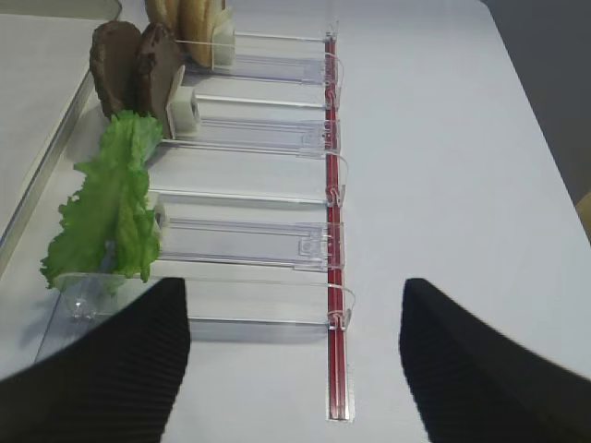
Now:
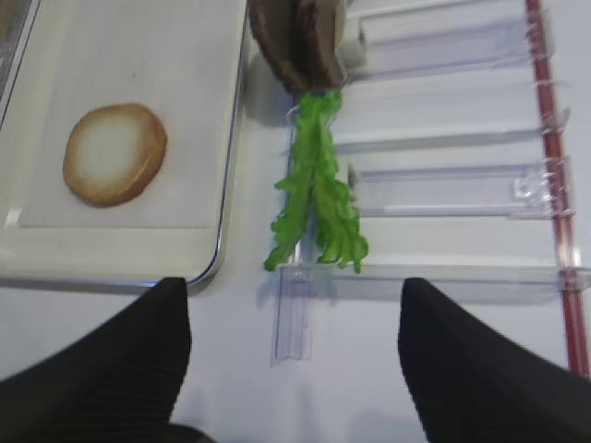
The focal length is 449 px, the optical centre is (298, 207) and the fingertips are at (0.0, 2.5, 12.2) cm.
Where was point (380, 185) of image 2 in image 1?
[187, 232]
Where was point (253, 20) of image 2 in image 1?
[93, 56]
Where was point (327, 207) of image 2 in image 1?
[127, 219]
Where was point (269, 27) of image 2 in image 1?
[107, 63]
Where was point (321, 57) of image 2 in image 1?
[152, 101]
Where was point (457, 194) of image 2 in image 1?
[254, 245]
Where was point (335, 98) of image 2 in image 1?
[156, 125]
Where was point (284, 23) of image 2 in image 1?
[123, 68]
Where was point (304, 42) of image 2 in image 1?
[138, 83]
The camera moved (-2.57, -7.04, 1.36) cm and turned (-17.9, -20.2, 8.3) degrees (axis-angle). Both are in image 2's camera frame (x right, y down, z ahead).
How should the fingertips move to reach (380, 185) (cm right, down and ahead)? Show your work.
Match in image 1: (187, 232)
Lens distortion: small
Without the rotation = (187, 232) rotated by (17.9, 20.2, -8.3) degrees = (342, 94)
Parallax in y = 94 − 185 = -91 px
Pixels from centre = 94 − 207 = -113 px
Depth = (focal length × move down − pixels from centre × move ahead) / parallax = (449 × (-7.04) − (-113) × 1.36) / (-91) = (-3160.96 − (-153.68)) / (-91) = -3007.28 / (-91) = 33.0 cm
Right of the camera = (x − centre x) × depth / focal length = (380 − 298) × 33.0 / 449 = 6.0 cm
Down from the camera = (y − centre y) × depth / focal length = (185 − 207) × 33.0 / 449 = -1.6 cm
From the fingertips = (right, down, depth) − fingertips = (6.0, -1.6, 33.0) − (0.0, 2.5, 12.2) = (6.0, -4.1, 20.8) cm
Between the fingers? no
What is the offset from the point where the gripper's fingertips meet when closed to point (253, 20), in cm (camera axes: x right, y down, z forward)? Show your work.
Match in image 1: (93, 56)
Lens distortion: small
Without the rotation = (93, 56) rotated by (17.9, 20.2, -8.3) degrees = (218, -74)
Parallax in y = -74 − 20 = -94 px
Pixels from centre = -74 − 207 = -281 px
Depth = (focal length × move down − pixels from centre × move ahead) / parallax = (449 × (-7.04) − (-281) × 1.36) / (-94) = (-3160.96 − (-382.16)) / (-94) = -2778.8 / (-94) = 29.6 cm
Right of the camera = (x − centre x) × depth / focal length = (253 − 298) × 29.6 / 449 = -3.0 cm
Down from the camera = (y − centre y) × depth / focal length = (20 − 207) × 29.6 / 449 = -12.3 cm
From the fingertips = (right, down, depth) − fingertips = (-3.0, -12.3, 29.6) − (0.0, 2.5, 12.2) = (-3.0, -14.8, 17.4) cm
Between the fingers? no
